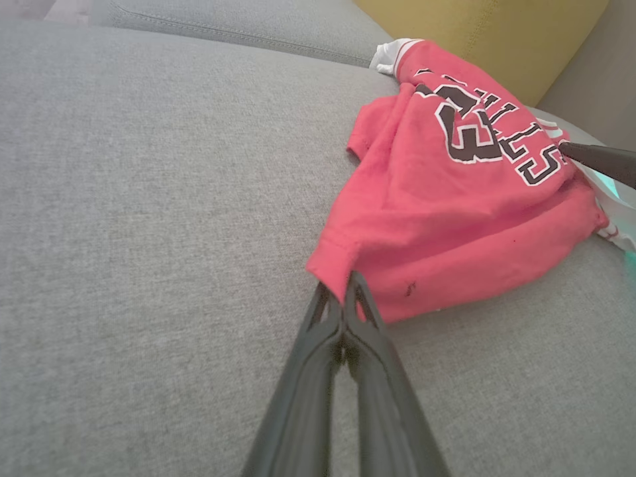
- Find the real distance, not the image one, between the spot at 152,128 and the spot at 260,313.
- Approx. 128 mm.
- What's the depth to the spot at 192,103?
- Approx. 218 mm.
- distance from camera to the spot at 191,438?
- Approx. 102 mm.
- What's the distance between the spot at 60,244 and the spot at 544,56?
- Approx. 852 mm.
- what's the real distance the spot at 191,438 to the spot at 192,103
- Approx. 195 mm.
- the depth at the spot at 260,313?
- Approx. 132 mm.
